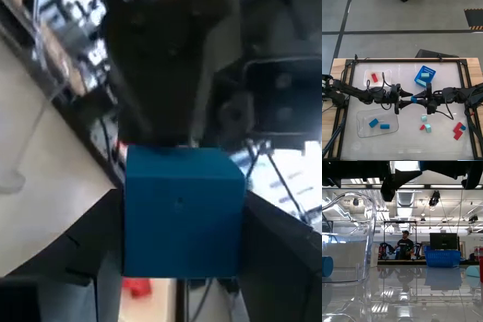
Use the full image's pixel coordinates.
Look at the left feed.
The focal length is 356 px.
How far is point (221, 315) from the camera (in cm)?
310.9
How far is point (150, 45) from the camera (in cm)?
13.4
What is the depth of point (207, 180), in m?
0.09
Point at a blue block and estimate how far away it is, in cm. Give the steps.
Position in the image: (183, 212)
Opposite edges: (125, 211), (243, 215)
Apparent span = sqrt((243 - 125)^2 + (215 - 211)^2) = 118 px
True span: about 3.0 cm
Distance from the camera = focal length * true span / apparent span = 356 * 3.0 / 118 = 9.1 cm
